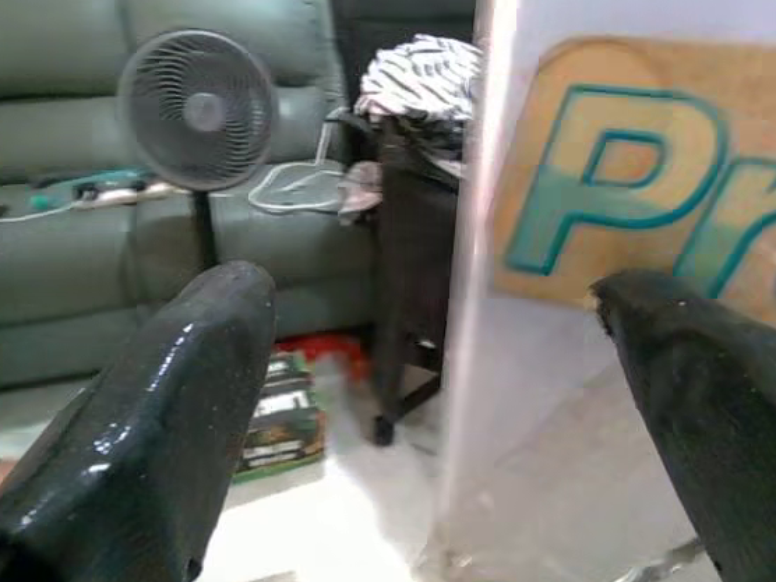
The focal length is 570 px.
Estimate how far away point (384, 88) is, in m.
0.960
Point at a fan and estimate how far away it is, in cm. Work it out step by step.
Pixel: (198, 102)
Opposite edges: (152, 170), (276, 98)
Apparent size = √((276 - 152)² + (170 - 98)²) = 143 px
Physical size ≈ 23.0 cm
Depth = focal length × physical size / apparent size = 570 × 23.0 / 143 = 91.7 cm
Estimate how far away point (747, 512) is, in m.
0.066
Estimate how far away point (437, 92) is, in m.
0.965
